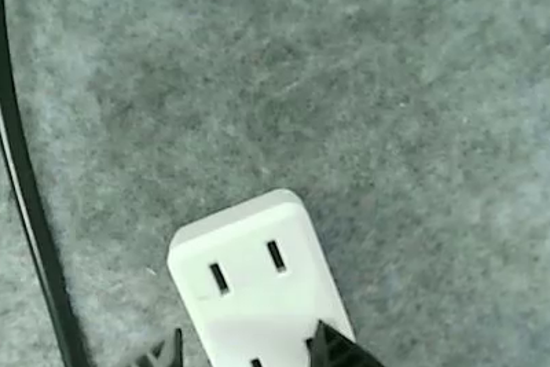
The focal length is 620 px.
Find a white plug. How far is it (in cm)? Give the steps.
Position in the image: (249, 271)
Edge pixels: (206, 353), (340, 300)
Size in pixels = sqrt((340 - 206)**2 + (353 - 300)**2) = 144 px
Actual size ~ 2.8 cm
Depth = focal length * actual size / size in pixels = 620 * 2.8 / 144 = 12.1 cm
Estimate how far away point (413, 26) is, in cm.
12.2
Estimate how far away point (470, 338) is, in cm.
13.7
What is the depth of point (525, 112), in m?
0.125
